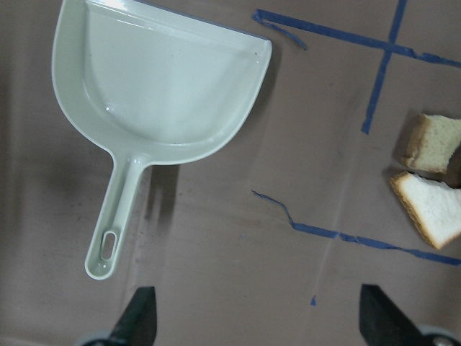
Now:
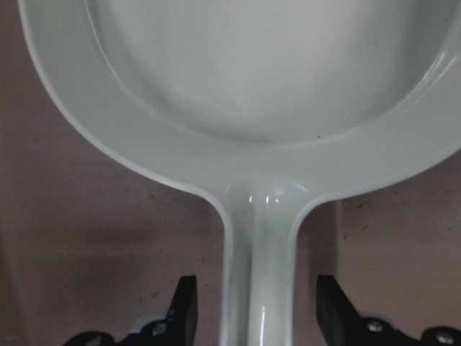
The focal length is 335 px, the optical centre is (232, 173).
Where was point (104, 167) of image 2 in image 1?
[70, 133]
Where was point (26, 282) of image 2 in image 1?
[11, 184]
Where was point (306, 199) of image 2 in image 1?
[146, 161]
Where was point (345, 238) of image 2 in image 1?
[180, 194]
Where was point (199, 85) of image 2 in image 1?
[125, 106]
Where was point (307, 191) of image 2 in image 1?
[148, 159]
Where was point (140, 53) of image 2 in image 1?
[101, 85]
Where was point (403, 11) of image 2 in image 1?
[219, 98]
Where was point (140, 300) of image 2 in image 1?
[72, 206]
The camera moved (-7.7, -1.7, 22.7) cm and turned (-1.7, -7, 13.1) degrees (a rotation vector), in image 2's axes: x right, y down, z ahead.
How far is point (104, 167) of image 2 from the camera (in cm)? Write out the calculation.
Same point in image 1: (70, 133)
Lens distortion: small
With the camera's turn undone = (70, 133) rotated by (1.7, 7, -13.1) degrees = (112, 157)
Disparity in y = 157 - 167 = -10 px
Pixels from centre = 157 - 173 = -16 px
Depth = (focal length * move down - pixels from centre * move ahead) / disparity = (335 * (-1.7) - (-16) * 22.7) / (-10) = (-569.5 - (-363.2)) / (-10) = -206.3 / (-10) = 20.6 cm
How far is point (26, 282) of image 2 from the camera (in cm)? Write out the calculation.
Same point in image 1: (11, 184)
Lens distortion: small
With the camera's turn undone = (11, 184) rotated by (1.7, 7, -13.1) degrees = (72, 216)
Disparity in y = 216 - 282 = -66 px
Pixels from centre = 216 - 173 = 43 px
Depth = (focal length * move down - pixels from centre * move ahead) / disparity = (335 * (-1.7) - 43 * 22.7) / (-66) = (-569.5 - 976.1) / (-66) = -1545.6 / (-66) = 23.4 cm
